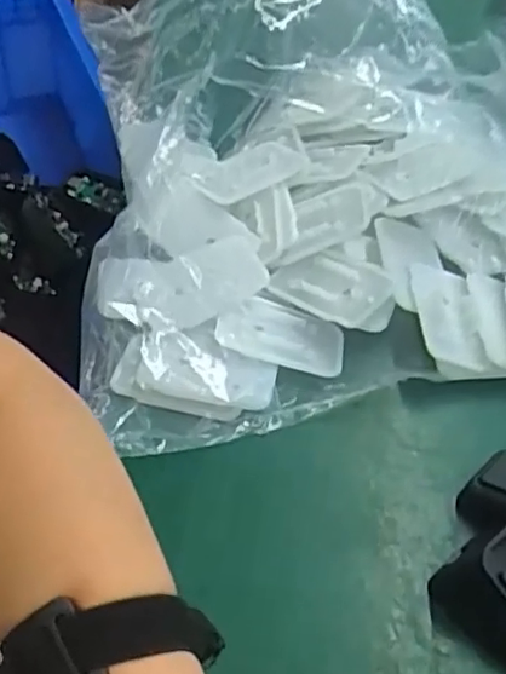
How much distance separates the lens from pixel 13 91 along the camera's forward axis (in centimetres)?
88.0

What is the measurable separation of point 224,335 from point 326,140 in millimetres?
169

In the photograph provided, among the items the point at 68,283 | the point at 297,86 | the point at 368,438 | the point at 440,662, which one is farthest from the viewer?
the point at 68,283

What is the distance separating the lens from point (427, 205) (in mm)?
430

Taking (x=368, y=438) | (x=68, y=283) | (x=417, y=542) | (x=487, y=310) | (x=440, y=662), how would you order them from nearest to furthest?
(x=440, y=662) → (x=417, y=542) → (x=368, y=438) → (x=487, y=310) → (x=68, y=283)

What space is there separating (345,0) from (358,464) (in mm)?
283

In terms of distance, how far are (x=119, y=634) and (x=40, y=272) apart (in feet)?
1.36

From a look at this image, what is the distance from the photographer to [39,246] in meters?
0.60

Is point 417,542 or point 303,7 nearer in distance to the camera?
point 417,542

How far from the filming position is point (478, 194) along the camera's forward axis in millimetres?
434

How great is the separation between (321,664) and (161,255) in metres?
0.23

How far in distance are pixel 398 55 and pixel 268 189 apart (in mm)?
115

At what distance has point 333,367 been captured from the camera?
388 mm

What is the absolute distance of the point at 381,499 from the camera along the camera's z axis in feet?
1.14

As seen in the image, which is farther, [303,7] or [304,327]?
[303,7]

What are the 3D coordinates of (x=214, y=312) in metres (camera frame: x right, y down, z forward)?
(-0.020, -0.012, 0.388)

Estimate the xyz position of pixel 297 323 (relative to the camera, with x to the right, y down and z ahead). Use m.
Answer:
(0.023, -0.006, 0.396)

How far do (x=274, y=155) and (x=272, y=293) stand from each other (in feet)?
0.32

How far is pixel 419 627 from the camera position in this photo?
30.7 cm

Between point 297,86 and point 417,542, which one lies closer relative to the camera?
point 417,542

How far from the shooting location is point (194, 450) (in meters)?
0.35

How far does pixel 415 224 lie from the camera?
43.0 centimetres

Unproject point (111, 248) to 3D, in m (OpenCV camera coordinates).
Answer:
(-0.078, -0.048, 0.417)
